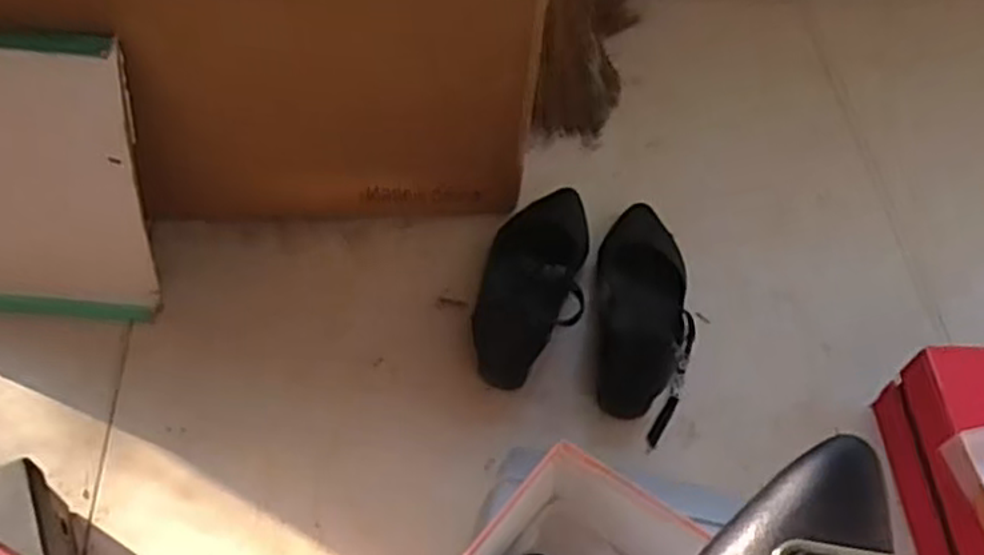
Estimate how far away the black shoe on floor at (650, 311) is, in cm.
81.4
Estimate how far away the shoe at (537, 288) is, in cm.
83.6
